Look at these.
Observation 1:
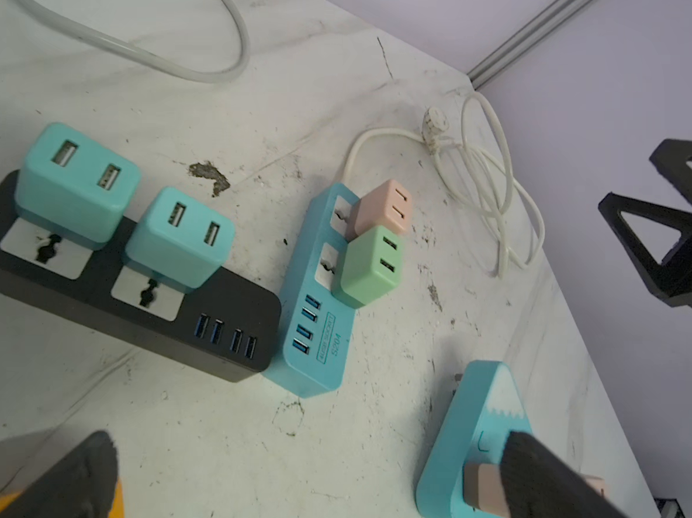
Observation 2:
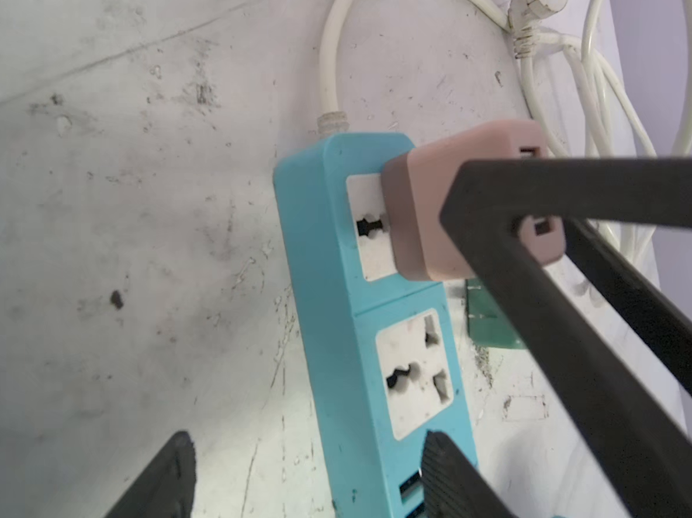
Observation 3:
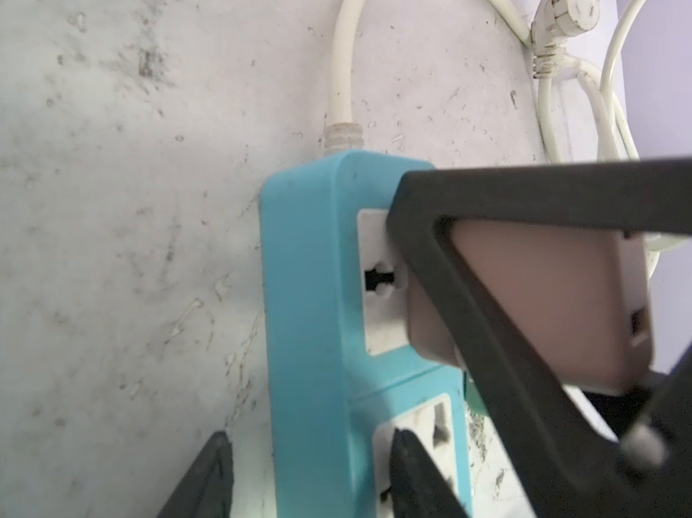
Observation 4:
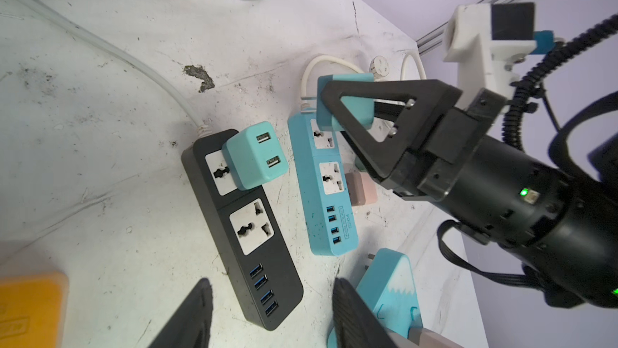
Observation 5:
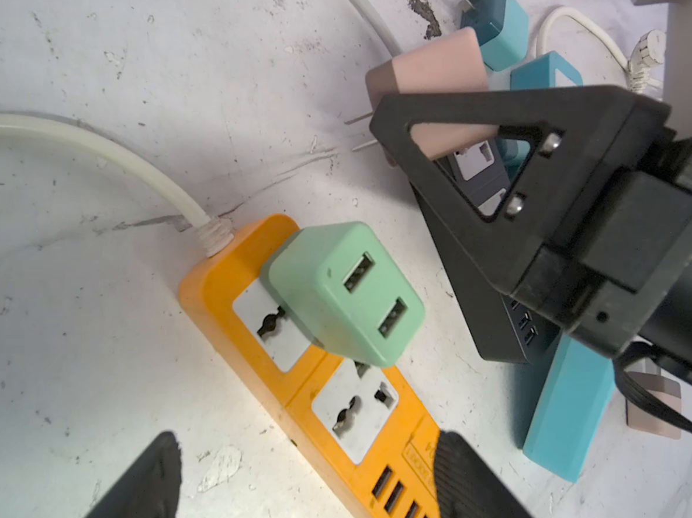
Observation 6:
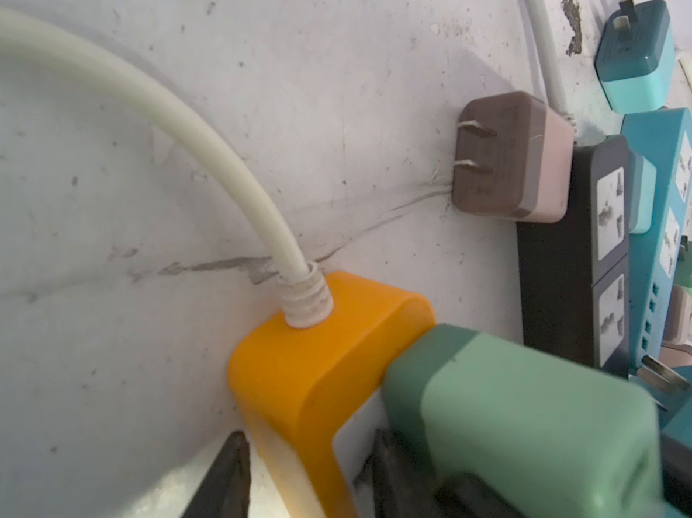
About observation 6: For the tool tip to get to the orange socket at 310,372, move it 0.0 cm to the left, 2.3 cm up and 0.3 cm forward.
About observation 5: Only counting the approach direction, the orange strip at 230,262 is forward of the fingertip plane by 6.4 cm.
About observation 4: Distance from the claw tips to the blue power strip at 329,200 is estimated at 18.4 cm.
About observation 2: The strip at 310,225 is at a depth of 13.4 cm.
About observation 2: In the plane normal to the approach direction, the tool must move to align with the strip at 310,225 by 0.0 cm to the left and 2.9 cm up.
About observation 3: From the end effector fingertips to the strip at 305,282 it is 3.9 cm.
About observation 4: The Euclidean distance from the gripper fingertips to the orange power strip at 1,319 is 13.8 cm.
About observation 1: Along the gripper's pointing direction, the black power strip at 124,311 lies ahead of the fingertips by 9.8 cm.
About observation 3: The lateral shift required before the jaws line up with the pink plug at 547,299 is 4.5 cm to the right.
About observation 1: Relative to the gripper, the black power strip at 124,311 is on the left.
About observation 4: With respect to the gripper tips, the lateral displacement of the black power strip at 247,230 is 2.3 cm to the left.
